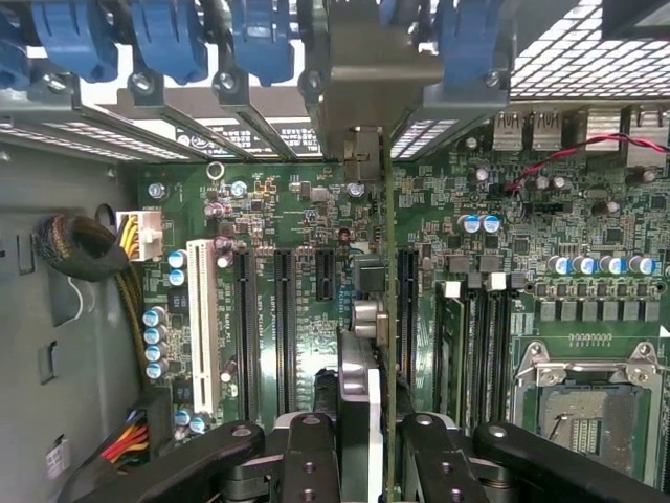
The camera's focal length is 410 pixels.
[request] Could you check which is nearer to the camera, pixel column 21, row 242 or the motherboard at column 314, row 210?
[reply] Going with pixel column 21, row 242.
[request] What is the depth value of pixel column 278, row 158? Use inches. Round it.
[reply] Looks like 8 in.
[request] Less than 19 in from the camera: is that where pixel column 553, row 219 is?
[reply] yes
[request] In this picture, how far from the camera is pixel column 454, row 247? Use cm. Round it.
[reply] Close to 21 cm.
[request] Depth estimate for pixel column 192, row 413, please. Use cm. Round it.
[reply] Approximately 21 cm.
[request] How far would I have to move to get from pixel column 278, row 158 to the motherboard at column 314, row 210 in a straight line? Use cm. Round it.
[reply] Estimated: 3 cm.
